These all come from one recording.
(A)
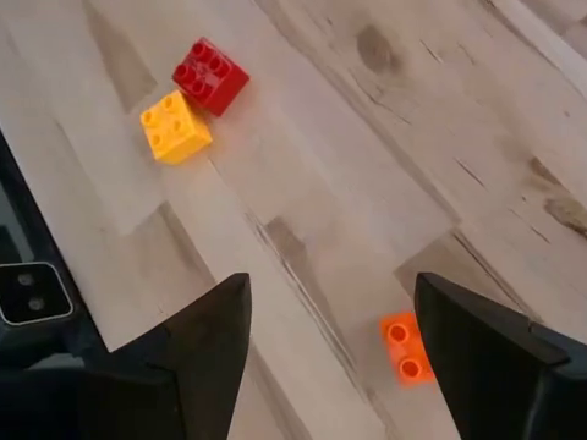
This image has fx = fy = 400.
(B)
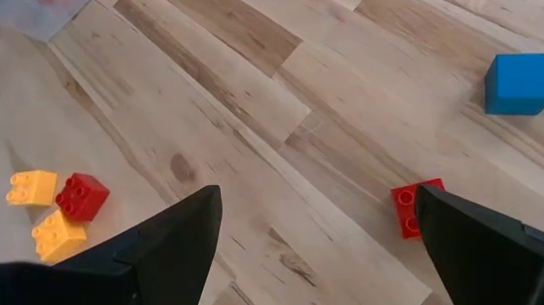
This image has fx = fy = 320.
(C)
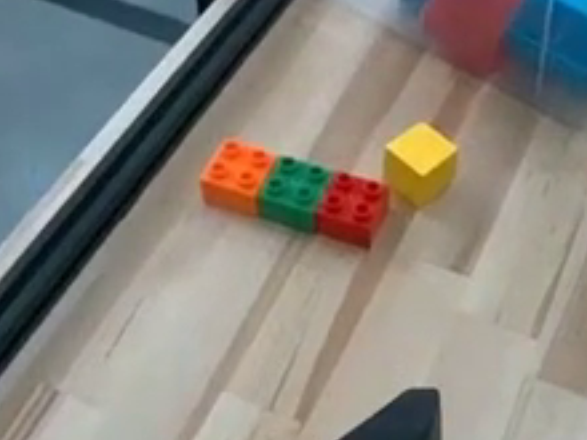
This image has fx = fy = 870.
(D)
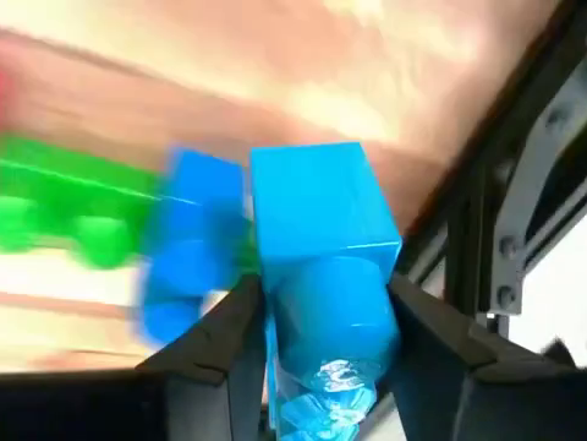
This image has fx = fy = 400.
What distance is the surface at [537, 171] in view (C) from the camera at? 51.3 cm
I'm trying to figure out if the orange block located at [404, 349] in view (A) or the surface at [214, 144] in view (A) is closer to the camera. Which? the orange block located at [404, 349] in view (A)
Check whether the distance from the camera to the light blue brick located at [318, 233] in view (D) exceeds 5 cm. yes
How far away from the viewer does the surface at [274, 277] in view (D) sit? 8.5 cm
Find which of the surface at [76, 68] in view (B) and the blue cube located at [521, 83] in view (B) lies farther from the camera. the surface at [76, 68] in view (B)
